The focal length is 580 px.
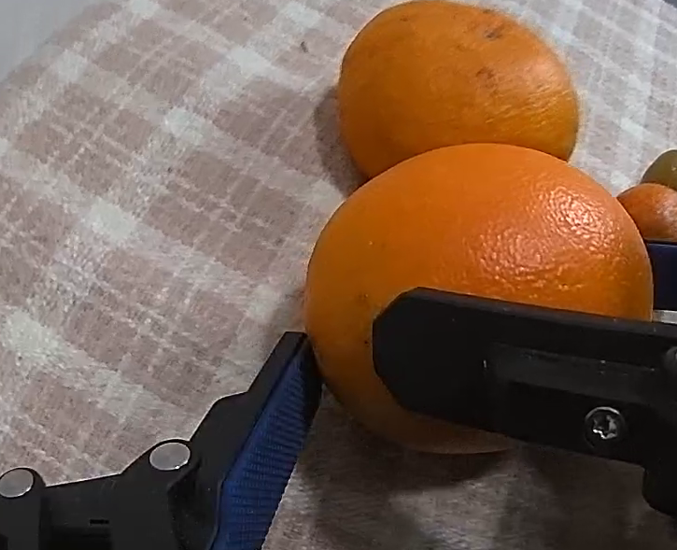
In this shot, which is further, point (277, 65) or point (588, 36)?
point (588, 36)

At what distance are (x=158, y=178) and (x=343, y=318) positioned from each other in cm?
8.4

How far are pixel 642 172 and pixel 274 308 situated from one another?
164 mm

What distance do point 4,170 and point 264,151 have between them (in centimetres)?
8.1

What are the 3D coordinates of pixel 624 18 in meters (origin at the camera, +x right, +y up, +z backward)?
(0.159, 0.146, -0.275)

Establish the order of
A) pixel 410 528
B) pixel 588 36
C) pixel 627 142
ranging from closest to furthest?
pixel 410 528 < pixel 627 142 < pixel 588 36

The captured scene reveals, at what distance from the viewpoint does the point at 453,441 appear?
0.336 ft

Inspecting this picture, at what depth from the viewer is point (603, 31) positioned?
26.1cm

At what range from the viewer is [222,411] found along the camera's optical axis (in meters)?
0.096

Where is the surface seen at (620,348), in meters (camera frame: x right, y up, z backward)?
(0.032, -0.009, -0.061)

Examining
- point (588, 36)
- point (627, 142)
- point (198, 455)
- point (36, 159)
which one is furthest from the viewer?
point (588, 36)

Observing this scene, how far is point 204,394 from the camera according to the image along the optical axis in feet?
0.435

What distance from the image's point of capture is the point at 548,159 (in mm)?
112

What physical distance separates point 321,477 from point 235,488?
52mm

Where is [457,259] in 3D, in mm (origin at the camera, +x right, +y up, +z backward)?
(19, 3, -93)

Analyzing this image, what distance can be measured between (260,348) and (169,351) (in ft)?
0.075

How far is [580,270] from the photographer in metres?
0.093

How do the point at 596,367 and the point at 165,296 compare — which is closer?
the point at 596,367

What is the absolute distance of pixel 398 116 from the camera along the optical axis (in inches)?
5.66

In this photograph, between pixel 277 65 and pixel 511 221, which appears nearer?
pixel 511 221

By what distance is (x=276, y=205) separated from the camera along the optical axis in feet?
0.533

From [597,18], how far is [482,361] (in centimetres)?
26.9

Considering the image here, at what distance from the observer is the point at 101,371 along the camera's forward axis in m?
0.129
